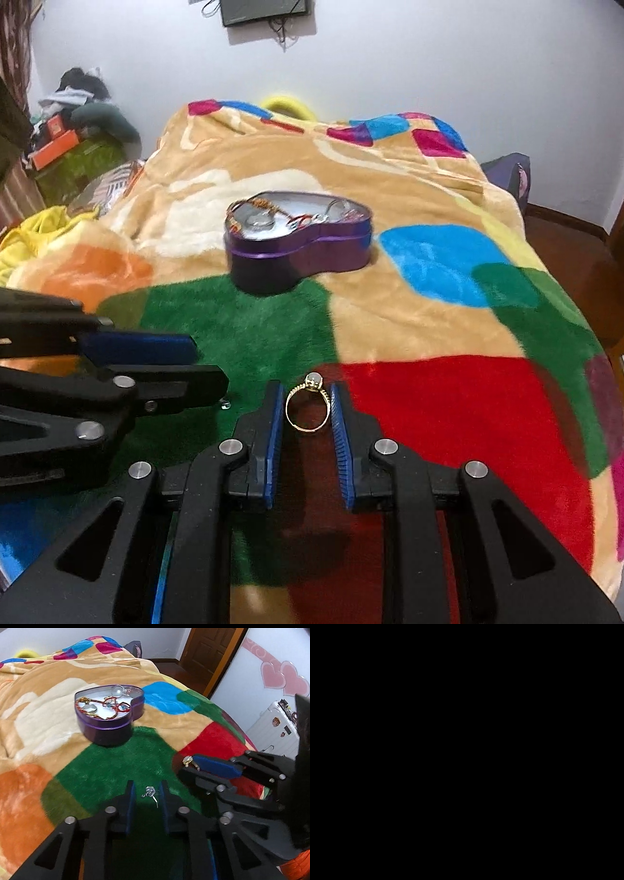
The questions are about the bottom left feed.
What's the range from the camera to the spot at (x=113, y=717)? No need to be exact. It's 145 millimetres away.
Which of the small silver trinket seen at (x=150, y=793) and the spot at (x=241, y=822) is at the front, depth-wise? It looks like the spot at (x=241, y=822) is nearer.
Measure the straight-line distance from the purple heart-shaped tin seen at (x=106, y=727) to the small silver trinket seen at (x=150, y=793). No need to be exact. I get 78 millimetres.
